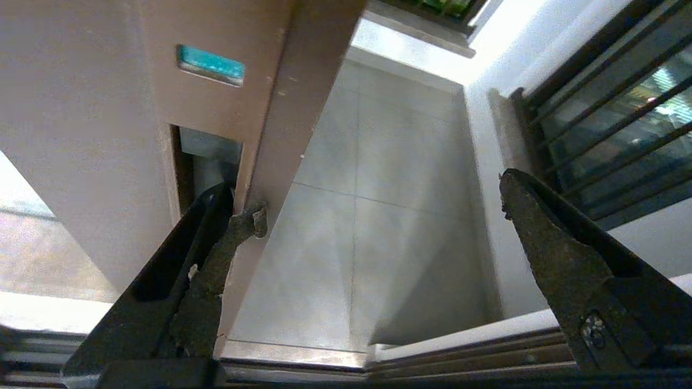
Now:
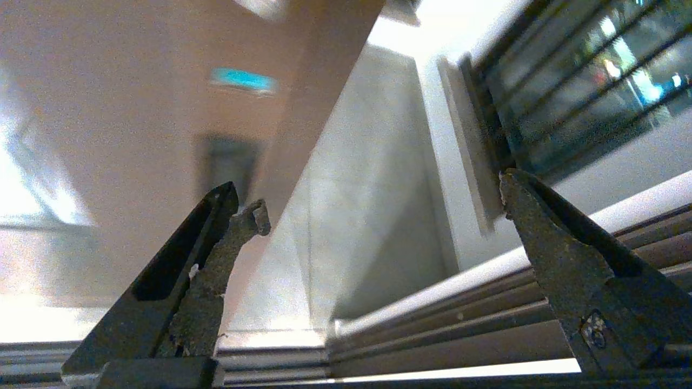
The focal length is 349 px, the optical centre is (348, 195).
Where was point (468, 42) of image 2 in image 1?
[522, 75]
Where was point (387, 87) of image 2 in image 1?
[433, 114]
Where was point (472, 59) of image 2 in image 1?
[525, 93]
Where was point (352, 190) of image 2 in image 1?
[395, 218]
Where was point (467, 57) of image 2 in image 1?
[520, 90]
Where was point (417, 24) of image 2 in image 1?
[470, 56]
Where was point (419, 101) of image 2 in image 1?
[465, 130]
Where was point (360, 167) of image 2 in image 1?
[404, 195]
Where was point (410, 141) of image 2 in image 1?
[455, 170]
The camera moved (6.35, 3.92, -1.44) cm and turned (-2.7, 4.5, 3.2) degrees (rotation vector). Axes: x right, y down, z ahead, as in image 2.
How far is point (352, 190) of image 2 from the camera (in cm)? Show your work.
Same point in image 1: (395, 218)
Lens distortion: small
Corrected for the turn = (395, 218) rotated by (2.7, -4.5, -3.2) degrees = (368, 200)
Shift in x = 368 - 352 = 16 px
Pixels from centre = 368 - 348 = 20 px
Depth = (focal length * move right - pixels from centre * move ahead) / shift = (349 * 6.35 - 20 * (-1.44)) / 16 = (2216.15 - (-28.8)) / 16 = 2244.95 / 16 = 140.3 cm
